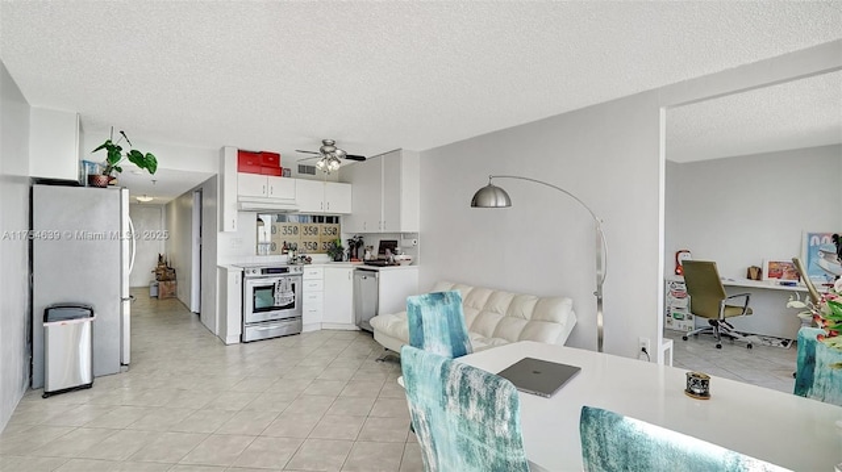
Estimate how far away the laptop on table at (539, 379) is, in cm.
168.0
